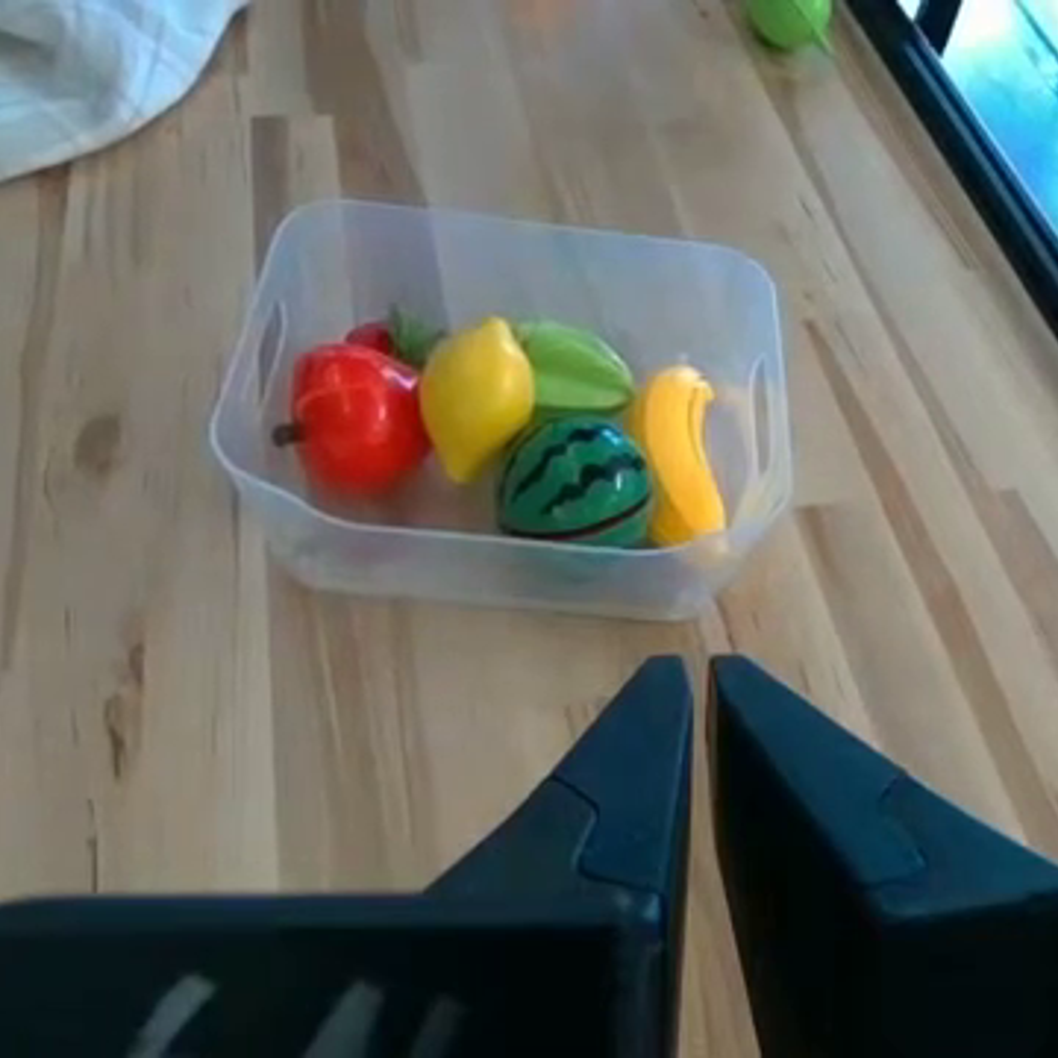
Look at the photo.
**Question:** How far should the jaws open to grab the watermelon? In cm, please.
**Answer:** 5.6 cm.

**Question:** need width of the red pepper located at [354, 436]
In cm, please.
**Answer:** 5.5 cm.

